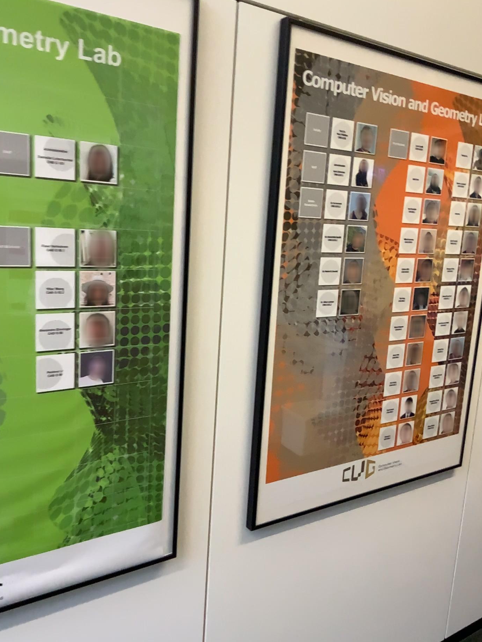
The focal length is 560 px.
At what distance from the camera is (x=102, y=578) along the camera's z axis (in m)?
1.31

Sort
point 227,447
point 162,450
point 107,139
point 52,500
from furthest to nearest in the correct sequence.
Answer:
point 227,447, point 162,450, point 52,500, point 107,139

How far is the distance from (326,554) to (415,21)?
1595 millimetres

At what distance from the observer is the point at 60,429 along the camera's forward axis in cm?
116

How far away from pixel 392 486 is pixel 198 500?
748 millimetres

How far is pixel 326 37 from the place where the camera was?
4.49 ft

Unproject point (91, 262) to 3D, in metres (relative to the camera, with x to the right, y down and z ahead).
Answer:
(-0.31, -0.12, 1.13)

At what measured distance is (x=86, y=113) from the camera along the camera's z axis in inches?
42.3

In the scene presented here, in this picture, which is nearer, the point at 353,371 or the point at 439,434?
the point at 353,371

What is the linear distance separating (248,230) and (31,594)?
950mm

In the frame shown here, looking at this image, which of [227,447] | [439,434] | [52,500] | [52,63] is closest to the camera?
[52,63]

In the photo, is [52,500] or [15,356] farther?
[52,500]

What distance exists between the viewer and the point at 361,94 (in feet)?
4.71

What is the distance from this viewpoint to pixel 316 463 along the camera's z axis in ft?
5.28

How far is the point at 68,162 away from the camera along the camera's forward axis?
107cm

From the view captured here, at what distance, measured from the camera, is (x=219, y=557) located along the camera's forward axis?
1.50 meters

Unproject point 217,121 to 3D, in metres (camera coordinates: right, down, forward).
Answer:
(-0.05, -0.45, 1.25)

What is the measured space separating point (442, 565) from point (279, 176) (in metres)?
1.65

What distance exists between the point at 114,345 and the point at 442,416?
1.24m

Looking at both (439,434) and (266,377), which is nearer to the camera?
(266,377)

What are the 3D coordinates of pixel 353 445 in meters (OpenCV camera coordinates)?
(0.34, 0.38, 1.69)

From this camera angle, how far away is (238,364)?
1.42 meters

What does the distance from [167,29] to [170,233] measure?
415 millimetres
